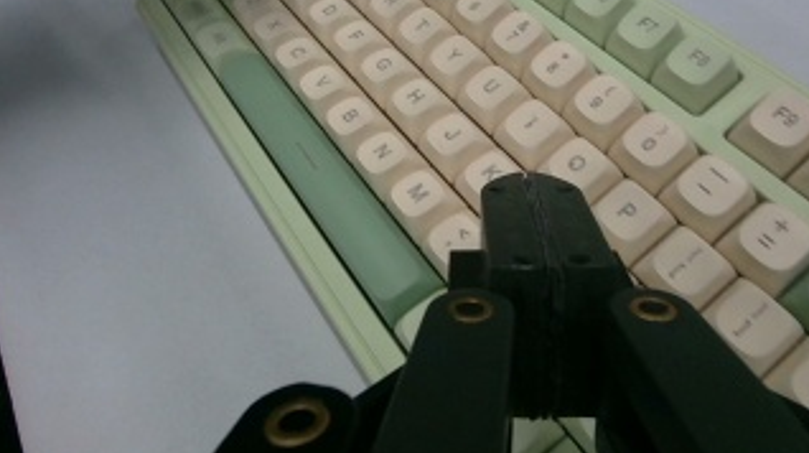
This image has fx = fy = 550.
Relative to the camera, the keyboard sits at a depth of 183 mm.
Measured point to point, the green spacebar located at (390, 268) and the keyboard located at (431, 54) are 75 mm apart.
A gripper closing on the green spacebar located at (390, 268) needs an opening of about 17 mm.
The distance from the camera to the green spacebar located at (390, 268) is 146 mm.
